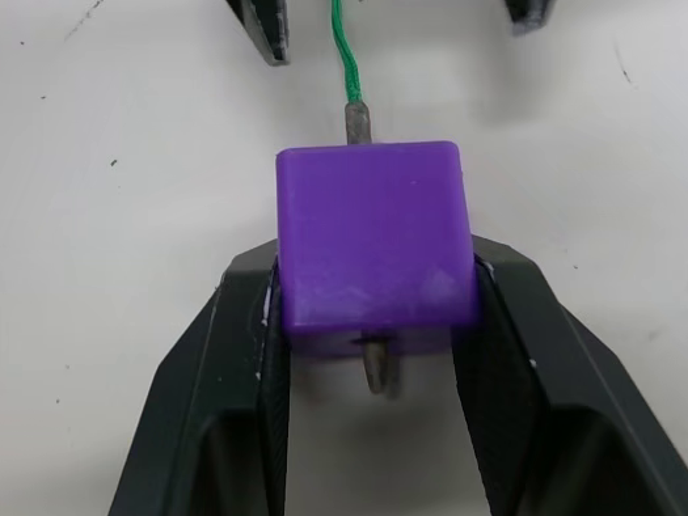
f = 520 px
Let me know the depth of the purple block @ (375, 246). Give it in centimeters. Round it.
Depth: 7 centimeters.
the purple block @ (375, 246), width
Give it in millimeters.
Somewhere near 28 millimeters.
